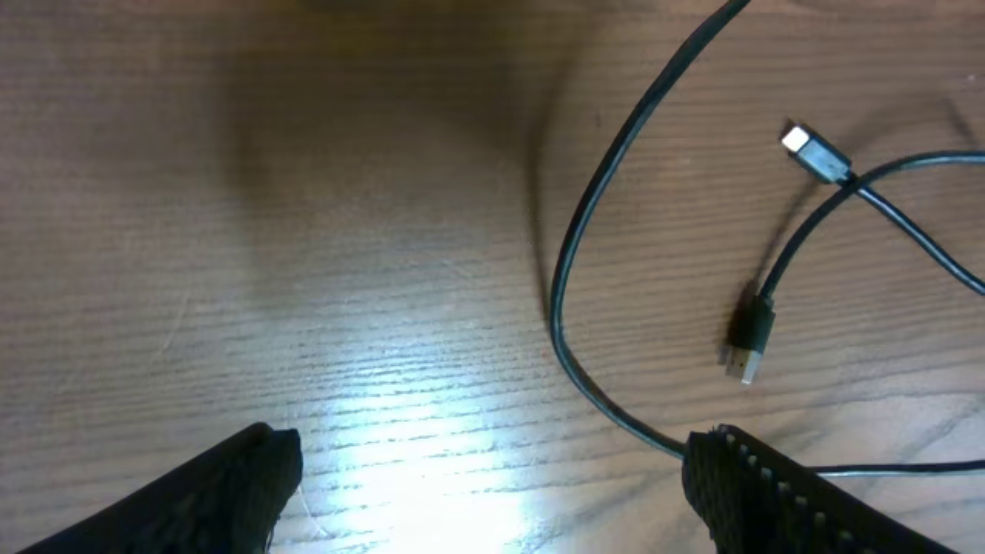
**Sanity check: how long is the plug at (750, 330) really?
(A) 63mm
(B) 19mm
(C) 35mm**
C

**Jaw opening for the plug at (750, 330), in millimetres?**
14mm.

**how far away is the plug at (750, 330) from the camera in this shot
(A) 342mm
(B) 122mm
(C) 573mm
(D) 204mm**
D

